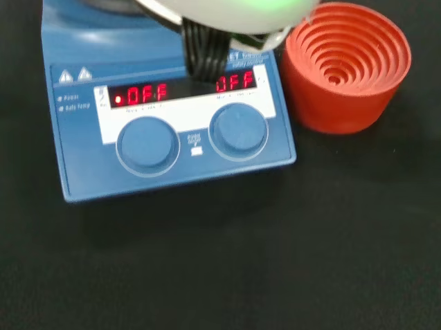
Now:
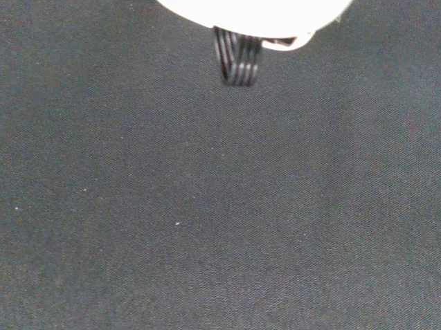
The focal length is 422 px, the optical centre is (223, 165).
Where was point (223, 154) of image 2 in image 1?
out of view
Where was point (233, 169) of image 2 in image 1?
out of view
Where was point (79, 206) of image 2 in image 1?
out of view
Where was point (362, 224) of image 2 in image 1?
out of view
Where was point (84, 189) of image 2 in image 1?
out of view
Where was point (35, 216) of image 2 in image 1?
out of view
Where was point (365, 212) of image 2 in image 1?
out of view
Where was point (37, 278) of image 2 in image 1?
out of view
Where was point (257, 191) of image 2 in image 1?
out of view
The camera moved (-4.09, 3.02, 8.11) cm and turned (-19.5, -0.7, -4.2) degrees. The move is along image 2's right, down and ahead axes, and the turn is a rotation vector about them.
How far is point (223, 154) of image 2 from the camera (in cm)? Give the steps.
Same point in image 1: out of view, so can't triangulate
Estimated depth: about 20.2 cm
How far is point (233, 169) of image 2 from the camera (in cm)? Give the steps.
Same point in image 1: out of view, so can't triangulate
Estimated depth: about 20.1 cm
